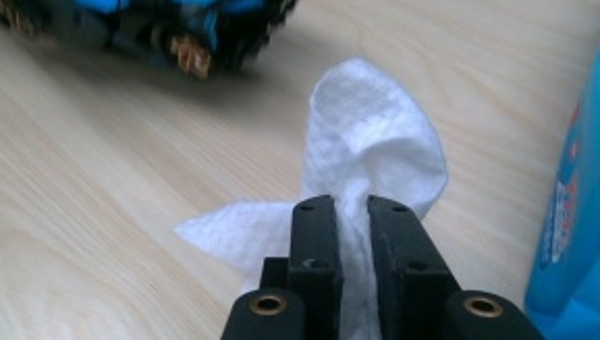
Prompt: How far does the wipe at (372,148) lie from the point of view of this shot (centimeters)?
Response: The depth is 12.3 cm.

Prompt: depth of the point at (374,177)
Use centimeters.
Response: Depth: 12.7 cm.

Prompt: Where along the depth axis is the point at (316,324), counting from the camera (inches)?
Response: About 2.9 in.

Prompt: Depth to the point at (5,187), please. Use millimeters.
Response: I'd say 182 mm.

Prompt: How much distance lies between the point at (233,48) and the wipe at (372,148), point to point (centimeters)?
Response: 8.3 cm

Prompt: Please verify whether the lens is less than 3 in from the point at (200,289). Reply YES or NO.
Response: NO.

